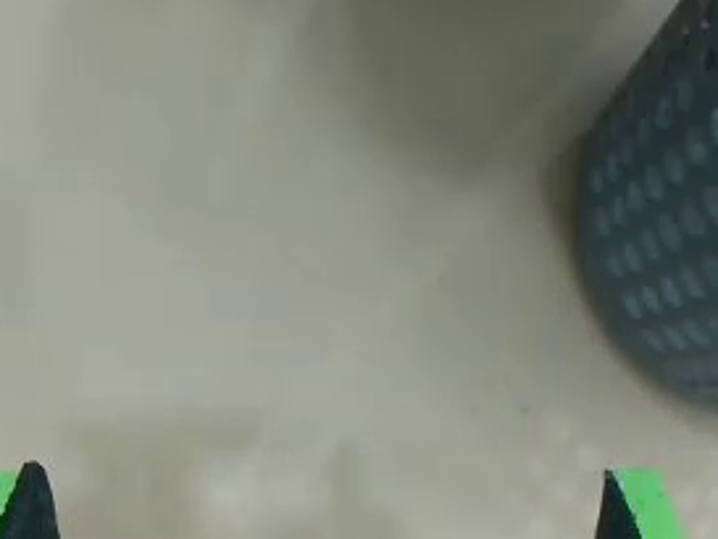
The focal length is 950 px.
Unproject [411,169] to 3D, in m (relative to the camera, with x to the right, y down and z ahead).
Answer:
(0.026, -0.048, 0.461)

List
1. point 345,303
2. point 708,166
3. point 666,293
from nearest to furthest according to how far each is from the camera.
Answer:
point 708,166
point 666,293
point 345,303

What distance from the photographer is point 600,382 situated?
459 mm

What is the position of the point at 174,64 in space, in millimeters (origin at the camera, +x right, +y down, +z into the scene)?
(-89, -99, 446)

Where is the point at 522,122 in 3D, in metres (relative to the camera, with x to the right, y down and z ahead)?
(0.084, -0.075, 0.479)

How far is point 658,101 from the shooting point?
355 millimetres

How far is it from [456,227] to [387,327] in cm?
6.0

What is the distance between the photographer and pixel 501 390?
44.7 cm

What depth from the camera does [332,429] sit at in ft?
1.403

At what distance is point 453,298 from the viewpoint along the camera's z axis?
0.452 meters

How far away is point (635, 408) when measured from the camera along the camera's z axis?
0.460 metres

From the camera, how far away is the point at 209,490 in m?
0.410

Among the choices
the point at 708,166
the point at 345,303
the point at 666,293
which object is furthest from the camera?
the point at 345,303

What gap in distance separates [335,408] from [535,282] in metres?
0.117

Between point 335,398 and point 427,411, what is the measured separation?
0.143 feet

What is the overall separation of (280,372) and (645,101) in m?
0.198

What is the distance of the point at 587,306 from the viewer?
465 millimetres

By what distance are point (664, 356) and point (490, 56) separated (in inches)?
6.95

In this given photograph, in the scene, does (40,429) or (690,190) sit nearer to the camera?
(690,190)

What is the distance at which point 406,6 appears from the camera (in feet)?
1.570

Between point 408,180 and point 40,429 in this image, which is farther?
point 408,180

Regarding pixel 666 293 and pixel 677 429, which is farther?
pixel 677 429

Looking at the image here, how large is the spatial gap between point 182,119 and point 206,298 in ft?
0.283
